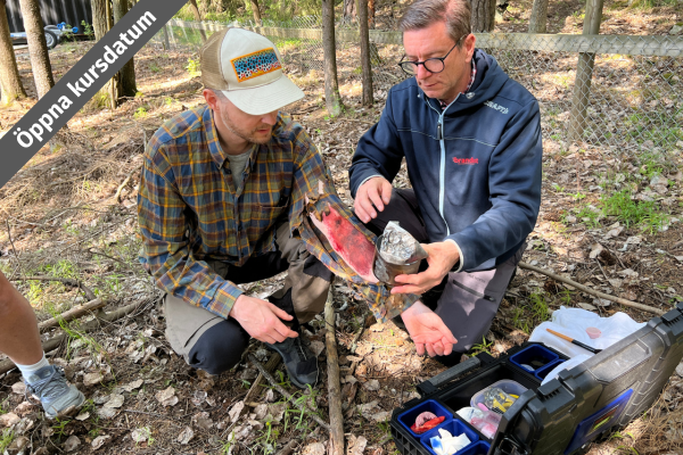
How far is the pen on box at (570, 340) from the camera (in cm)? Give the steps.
Endpoints: (545, 329), (600, 351)
True size ≈ 32.0 cm
Size in pixels = sqrt((600 - 545)^2 + (351 - 329)^2) = 59 px
Focal length ≈ 460 px
Depth = focal length * true size / size in pixels = 460 * 32.0 / 59 = 249.5 cm
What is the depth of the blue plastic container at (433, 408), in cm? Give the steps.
Endpoints: (404, 428), (445, 407)
True size ≈ 22.0 cm
Size in pixels = sqrt((445 - 404)^2 + (428 - 407)^2) = 46 px
Depth = focal length * true size / size in pixels = 460 * 22.0 / 46 = 220.0 cm
